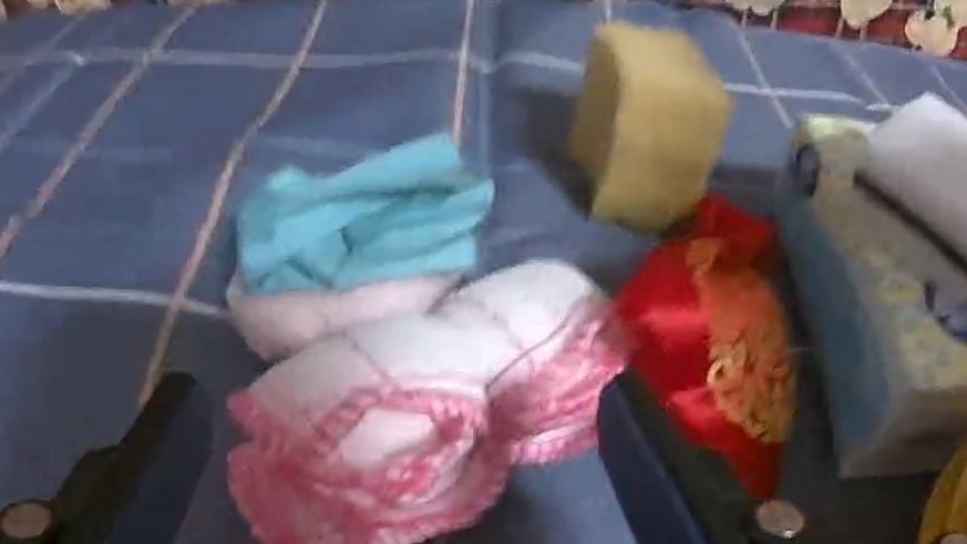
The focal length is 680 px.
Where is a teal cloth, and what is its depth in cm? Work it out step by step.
Pixel: (404, 214)
Endpoints: (237, 233), (492, 196)
Apparent size = sqrt((492 - 237)**2 + (233 - 196)**2) = 258 px
Real size ~ 7.3 cm
Depth = focal length * real size / apparent size = 680 * 7.3 / 258 = 19.2 cm
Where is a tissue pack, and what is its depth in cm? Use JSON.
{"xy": [915, 379], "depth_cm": 13.1}
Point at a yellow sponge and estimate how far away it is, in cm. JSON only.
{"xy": [650, 119], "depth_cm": 21.8}
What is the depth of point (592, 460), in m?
0.174
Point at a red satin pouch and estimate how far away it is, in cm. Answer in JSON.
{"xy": [699, 309], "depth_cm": 15.2}
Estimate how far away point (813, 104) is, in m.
0.328
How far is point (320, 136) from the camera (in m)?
0.294
